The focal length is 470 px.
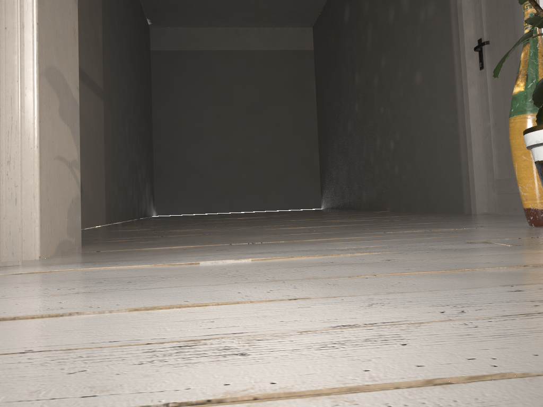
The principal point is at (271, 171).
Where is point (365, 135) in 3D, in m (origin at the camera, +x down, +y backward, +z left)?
(-0.40, -5.26, -1.05)

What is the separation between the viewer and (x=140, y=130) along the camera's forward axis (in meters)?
6.16

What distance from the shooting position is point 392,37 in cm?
437

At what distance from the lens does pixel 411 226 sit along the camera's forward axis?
7.00 ft

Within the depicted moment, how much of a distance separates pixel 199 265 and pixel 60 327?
20.9 inches

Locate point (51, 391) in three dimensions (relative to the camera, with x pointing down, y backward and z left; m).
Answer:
(0.17, -0.35, 0.17)

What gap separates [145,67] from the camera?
22.2 ft

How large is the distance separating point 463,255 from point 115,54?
14.3 ft

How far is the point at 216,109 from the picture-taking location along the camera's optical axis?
7497 millimetres

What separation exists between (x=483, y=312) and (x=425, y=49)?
11.5 ft

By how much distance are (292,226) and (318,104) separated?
5206mm

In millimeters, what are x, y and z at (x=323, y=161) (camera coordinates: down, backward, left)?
(-149, -7293, -812)

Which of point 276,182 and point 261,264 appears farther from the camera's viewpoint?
point 276,182

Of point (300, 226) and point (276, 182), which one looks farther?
point (276, 182)

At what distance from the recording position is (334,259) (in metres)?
1.08

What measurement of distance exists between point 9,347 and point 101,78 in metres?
3.91

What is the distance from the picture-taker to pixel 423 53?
3.74 meters

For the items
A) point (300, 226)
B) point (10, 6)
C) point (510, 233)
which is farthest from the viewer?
point (300, 226)

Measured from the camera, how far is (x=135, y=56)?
5.94 metres

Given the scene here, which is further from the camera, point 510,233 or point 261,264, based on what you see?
point 510,233

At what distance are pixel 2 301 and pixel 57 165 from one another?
87cm

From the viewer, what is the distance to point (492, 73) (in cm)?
305

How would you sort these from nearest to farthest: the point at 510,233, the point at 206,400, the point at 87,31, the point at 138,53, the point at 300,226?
the point at 206,400, the point at 510,233, the point at 300,226, the point at 87,31, the point at 138,53
